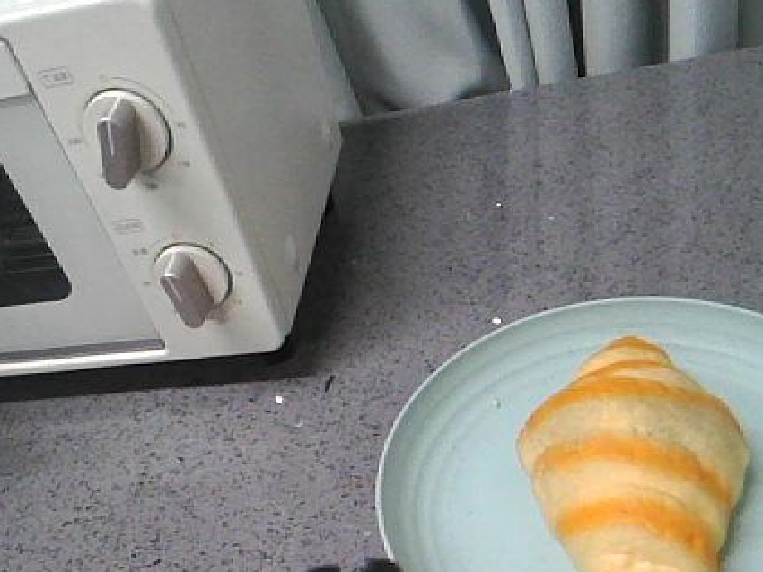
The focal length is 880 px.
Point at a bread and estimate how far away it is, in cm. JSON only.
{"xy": [641, 490], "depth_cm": 30.8}
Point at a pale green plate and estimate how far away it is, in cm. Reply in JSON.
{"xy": [473, 517], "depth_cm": 36.6}
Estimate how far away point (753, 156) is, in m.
0.511
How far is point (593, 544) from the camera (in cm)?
31.0
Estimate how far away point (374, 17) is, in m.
0.656
